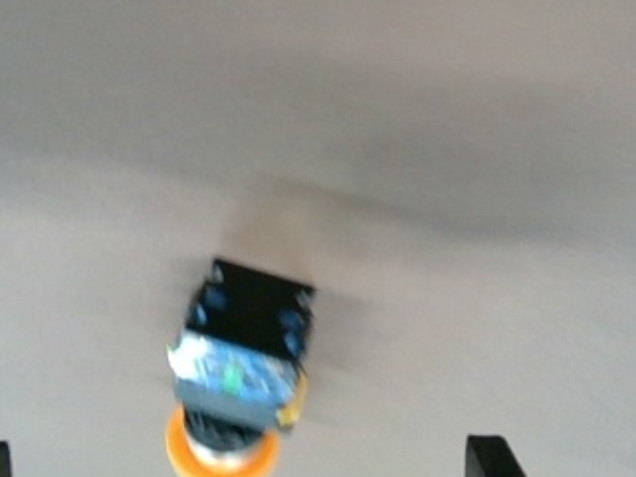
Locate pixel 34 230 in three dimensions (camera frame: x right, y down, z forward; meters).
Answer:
(-0.089, -0.003, 0.239)

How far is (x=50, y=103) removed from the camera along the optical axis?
0.196 meters

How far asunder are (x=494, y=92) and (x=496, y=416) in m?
0.133

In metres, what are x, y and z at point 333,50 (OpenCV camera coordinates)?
(0.003, -0.042, 0.167)

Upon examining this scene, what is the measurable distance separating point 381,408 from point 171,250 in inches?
3.78

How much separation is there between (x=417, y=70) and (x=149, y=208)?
9.3cm

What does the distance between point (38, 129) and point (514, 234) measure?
129 millimetres

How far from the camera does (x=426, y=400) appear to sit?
0.265 metres

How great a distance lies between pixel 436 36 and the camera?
159 millimetres

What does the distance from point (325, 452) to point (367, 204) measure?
141 mm

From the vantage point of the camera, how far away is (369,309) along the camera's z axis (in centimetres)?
23.4

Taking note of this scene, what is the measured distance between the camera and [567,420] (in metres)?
0.256

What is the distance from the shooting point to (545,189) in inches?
7.27

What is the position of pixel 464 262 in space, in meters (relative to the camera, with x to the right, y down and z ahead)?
(0.039, 0.006, 0.210)

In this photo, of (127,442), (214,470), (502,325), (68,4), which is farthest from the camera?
(127,442)

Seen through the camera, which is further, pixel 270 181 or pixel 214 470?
pixel 214 470

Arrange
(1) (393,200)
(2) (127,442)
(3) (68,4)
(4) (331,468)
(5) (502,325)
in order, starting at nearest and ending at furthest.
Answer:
(3) (68,4), (1) (393,200), (5) (502,325), (4) (331,468), (2) (127,442)

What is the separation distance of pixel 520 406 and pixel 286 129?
0.421 feet

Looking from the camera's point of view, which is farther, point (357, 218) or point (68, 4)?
point (357, 218)

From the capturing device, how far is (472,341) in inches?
9.25

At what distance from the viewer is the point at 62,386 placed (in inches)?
12.32

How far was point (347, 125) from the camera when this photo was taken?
18.2cm

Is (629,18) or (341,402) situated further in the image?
(341,402)
